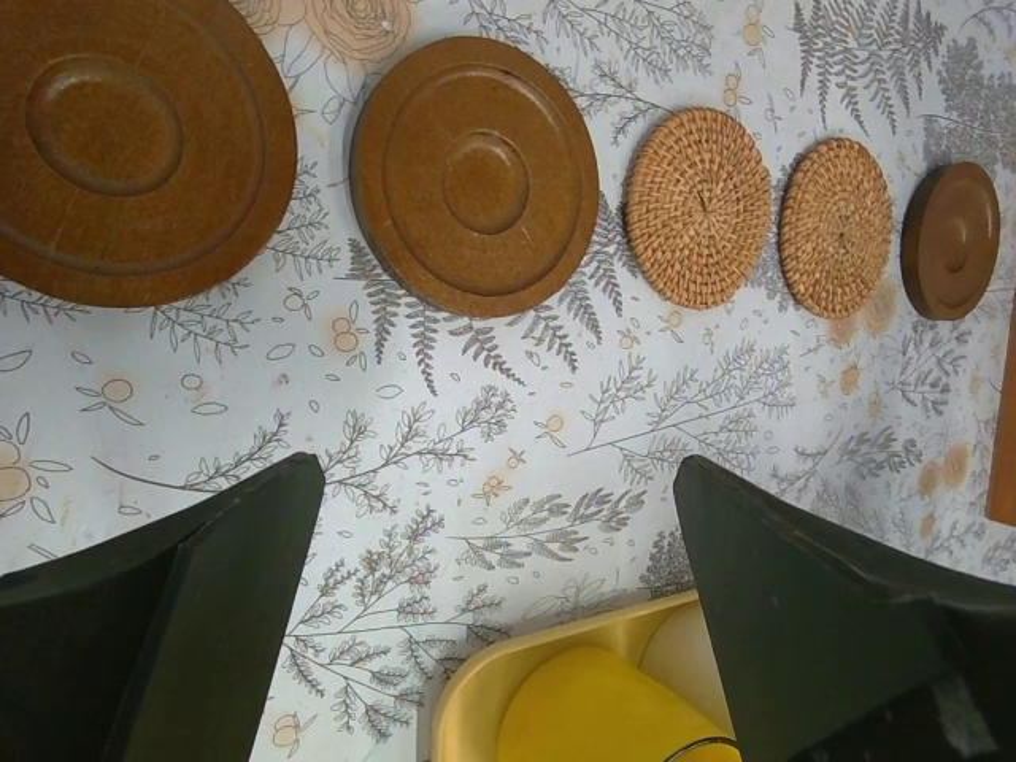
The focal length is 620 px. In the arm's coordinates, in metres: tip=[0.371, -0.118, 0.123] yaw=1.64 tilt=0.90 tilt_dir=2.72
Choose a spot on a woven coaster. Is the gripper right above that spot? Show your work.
Woven coaster: at (700, 194)
Spot straight below the gripper: (357, 408)
Error right in the picture ≈ 0.173 m
Error up in the picture ≈ 0.097 m
Picture right, in the arm's axes = (cos(yaw), sin(yaw)) = (cos(1.64), sin(1.64)) = (-0.069, 0.998)
Picture up, in the arm's axes = (-sin(yaw), cos(yaw)) = (-0.998, -0.069)
Move = error right * picture right + error up * picture up = 0.173 * (-0.069, 0.998) + 0.097 * (-0.998, -0.069) = (-0.109, 0.166) m
Goal = tip + move = (0.371, -0.118) + (-0.109, 0.166) = (0.262, 0.048) m
Distance to move = sqrt((-0.109)^2 + 0.166^2) = 0.199 m
Lined up (within 0.02 m)? 0.199 >= 0.02, so no
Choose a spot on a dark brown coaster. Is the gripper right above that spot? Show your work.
Dark brown coaster: at (950, 226)
Spot straight below the gripper: (357, 408)
Error right in the picture ≈ 0.410 m
Error up in the picture ≈ 0.100 m
Picture right, in the arm's axes = (cos(yaw), sin(yaw)) = (cos(1.64), sin(1.64)) = (-0.069, 0.998)
Picture up, in the arm's axes = (-sin(yaw), cos(yaw)) = (-0.998, -0.069)
Move = error right * picture right + error up * picture up = 0.410 * (-0.069, 0.998) + 0.100 * (-0.998, -0.069) = (-0.128, 0.402) m
Goal = tip + move = (0.371, -0.118) + (-0.128, 0.402) = (0.243, 0.284) m
Distance to move = sqrt((-0.128)^2 + 0.402^2) = 0.422 m
Lined up (within 0.02 m)? 0.422 >= 0.02, so no
